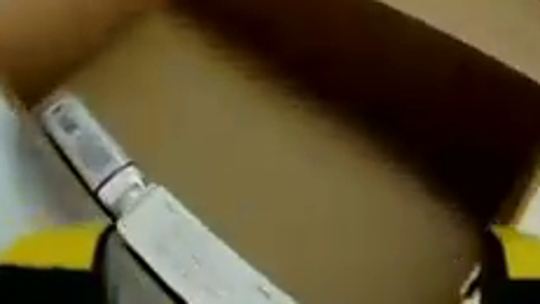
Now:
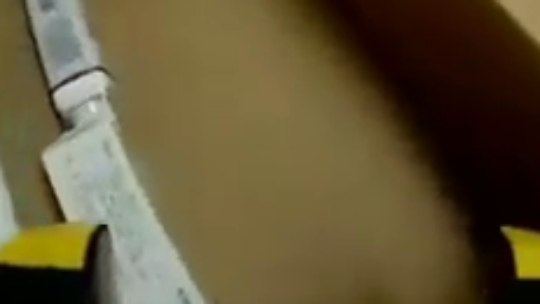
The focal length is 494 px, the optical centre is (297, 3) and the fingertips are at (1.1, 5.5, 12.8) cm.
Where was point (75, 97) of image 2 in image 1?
[118, 189]
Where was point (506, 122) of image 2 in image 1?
[460, 111]
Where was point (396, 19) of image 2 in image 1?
[356, 66]
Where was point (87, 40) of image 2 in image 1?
[113, 146]
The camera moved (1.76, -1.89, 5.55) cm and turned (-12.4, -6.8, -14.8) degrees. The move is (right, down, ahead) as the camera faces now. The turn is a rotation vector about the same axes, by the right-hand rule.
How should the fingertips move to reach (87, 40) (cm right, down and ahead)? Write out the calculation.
Same point in image 1: (113, 146)
Lens distortion: large, but it has little effect on this depth
Corrected for the turn = (113, 146) rotated by (12.4, 6.8, 14.8) degrees = (166, -7)
Parallax in x = 166 - 87 = 79 px
Pixels from centre = 166 - 297 = -131 px
Depth = (focal length × move right - pixels from centre × move ahead) / parallax = (494 × 1.76 - (-131) × 5.55) / 79 = (869.44 - (-727.05)) / 79 = 1596.49 / 79 = 20.2 cm
Right of the camera ≈ -9.2 cm
Down from the camera ≈ 1.6 cm
Offset = (right, down, depth) - fingertips = (-9.2, 1.6, 20.2) - (1.1, 5.5, 12.8) = (-10.3, -3.9, 7.4) cm
Between the fingers? no
